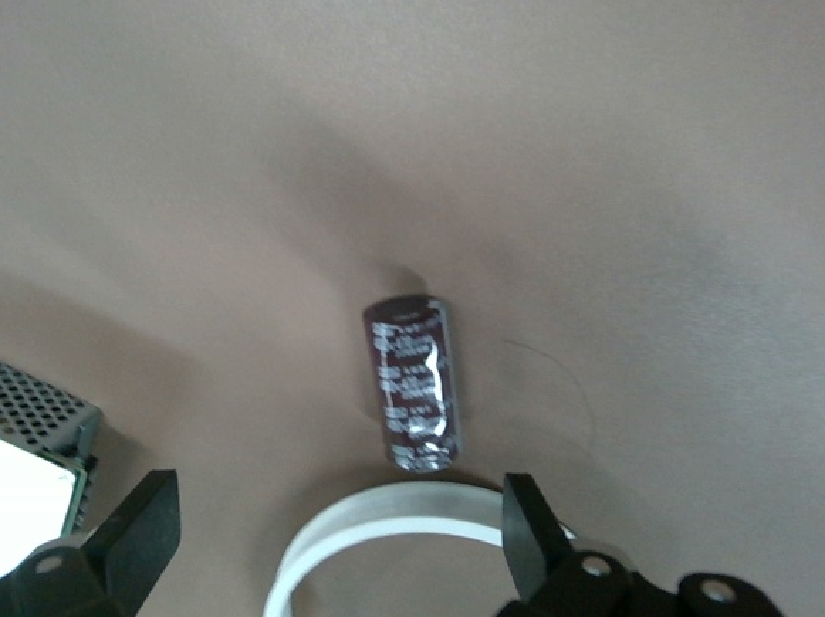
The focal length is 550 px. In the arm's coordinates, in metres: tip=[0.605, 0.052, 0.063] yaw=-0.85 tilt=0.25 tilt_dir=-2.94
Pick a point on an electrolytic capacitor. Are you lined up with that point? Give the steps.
Electrolytic capacitor: pixel (411, 383)
Where the gripper would land: (371, 392)
Error right in the image ≈ 0.018 m
Error up in the image ≈ 0.019 m
Image right, in the arm's axes = (cos(yaw), sin(yaw)) = (cos(-0.85), sin(-0.85)) = (0.660, -0.751)
Image up, in the arm's axes = (-sin(yaw), cos(yaw)) = (0.751, 0.660)
Move = error right × image right + error up × image up = 0.018 × (0.660, -0.751) + 0.019 × (0.751, 0.660) = (0.026, -0.001) m
Target = tip + move = (0.605, 0.052) + (0.026, -0.001) = (0.631, 0.051) m
Distance to move = √(0.026² + (-0.001)²) = 0.026 m
Lined up (within 0.02 m)? 0.026 ≥ 0.02, so no
